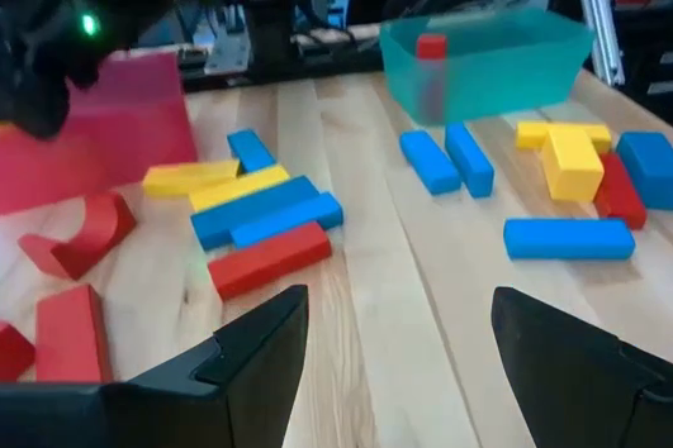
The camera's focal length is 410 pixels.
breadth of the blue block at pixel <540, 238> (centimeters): 2.6
